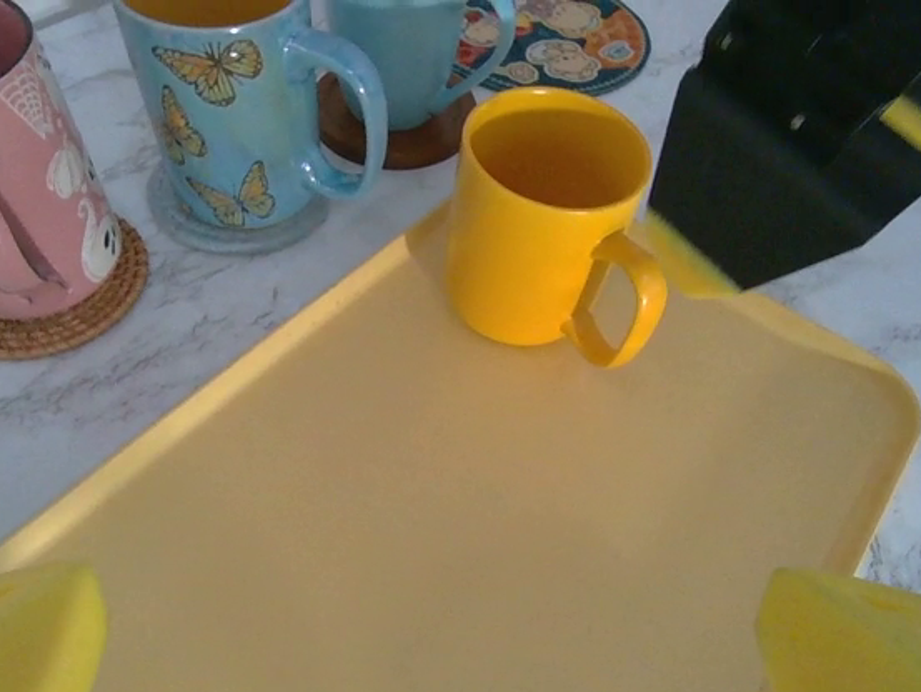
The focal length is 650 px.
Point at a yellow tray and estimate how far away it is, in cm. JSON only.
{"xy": [395, 552], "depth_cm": 27.4}
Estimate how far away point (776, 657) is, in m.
0.092
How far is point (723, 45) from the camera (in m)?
0.155
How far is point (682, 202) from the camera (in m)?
0.176
